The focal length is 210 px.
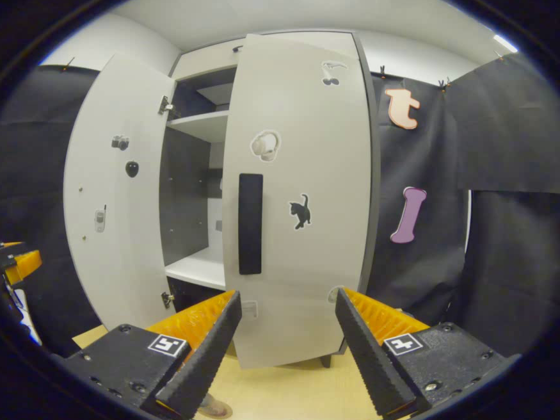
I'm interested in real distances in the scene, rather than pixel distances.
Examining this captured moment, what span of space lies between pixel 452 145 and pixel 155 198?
1331 mm

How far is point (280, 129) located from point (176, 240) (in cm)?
49.0

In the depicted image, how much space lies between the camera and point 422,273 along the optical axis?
2.792 feet

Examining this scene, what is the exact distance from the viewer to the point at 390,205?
0.86 metres

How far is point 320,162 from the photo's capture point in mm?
323

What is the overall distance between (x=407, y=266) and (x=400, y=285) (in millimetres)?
125

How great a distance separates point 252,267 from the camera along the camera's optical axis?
29.2 centimetres

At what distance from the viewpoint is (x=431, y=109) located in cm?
75.6

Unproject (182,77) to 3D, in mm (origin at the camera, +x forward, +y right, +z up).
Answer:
(406, -274, 417)

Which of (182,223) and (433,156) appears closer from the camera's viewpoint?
(182,223)

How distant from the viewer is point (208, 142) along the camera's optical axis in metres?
0.70

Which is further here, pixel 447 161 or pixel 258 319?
pixel 447 161

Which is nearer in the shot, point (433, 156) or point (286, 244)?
point (286, 244)

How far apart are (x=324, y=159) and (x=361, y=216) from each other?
0.14 m

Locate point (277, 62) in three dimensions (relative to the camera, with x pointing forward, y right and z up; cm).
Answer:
(27.8, -0.6, 30.2)

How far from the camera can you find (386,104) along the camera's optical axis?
814mm

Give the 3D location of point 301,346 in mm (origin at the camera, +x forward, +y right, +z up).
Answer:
(357, 46, -339)

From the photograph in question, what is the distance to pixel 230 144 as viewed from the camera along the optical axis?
0.28 metres

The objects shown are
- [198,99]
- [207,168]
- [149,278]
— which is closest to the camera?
[149,278]

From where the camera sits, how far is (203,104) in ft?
2.00

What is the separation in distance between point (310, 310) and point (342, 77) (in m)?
0.53

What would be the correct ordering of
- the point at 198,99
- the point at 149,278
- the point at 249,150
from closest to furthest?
1. the point at 249,150
2. the point at 149,278
3. the point at 198,99

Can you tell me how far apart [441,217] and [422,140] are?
17.86 inches
